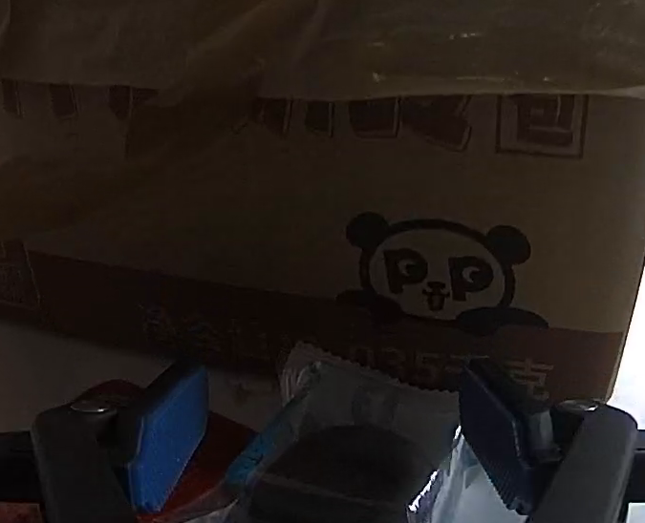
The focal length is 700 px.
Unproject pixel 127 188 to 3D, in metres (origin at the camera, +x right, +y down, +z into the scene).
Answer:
(-0.054, -0.020, 0.193)

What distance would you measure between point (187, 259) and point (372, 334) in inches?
2.27

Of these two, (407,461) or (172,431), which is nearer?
(172,431)

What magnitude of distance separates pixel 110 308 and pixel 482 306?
122 mm

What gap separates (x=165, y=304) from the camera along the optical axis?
8.70 inches

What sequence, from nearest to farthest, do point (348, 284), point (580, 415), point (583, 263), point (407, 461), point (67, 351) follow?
point (580, 415) < point (407, 461) < point (583, 263) < point (348, 284) < point (67, 351)

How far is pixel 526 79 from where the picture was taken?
144 millimetres

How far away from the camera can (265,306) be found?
208 millimetres

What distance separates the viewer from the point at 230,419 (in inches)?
8.46

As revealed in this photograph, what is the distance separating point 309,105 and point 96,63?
0.056 m

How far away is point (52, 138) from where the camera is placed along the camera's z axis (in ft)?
0.618

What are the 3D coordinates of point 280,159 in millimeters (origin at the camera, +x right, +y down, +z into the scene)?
(-11, -25, 178)

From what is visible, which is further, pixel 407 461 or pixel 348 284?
pixel 348 284

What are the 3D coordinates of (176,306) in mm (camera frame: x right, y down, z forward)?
(-46, 14, 220)

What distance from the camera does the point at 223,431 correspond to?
0.206 metres

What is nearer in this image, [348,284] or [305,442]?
[305,442]

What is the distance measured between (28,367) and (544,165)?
18.5 cm

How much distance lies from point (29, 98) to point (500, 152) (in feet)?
0.420

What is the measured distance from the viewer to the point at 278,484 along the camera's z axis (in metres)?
0.146

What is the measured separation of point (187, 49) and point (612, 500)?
0.437ft

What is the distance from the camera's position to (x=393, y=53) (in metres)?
0.149

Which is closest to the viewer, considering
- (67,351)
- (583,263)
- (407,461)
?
(407,461)

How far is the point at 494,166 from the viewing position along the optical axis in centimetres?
16.2
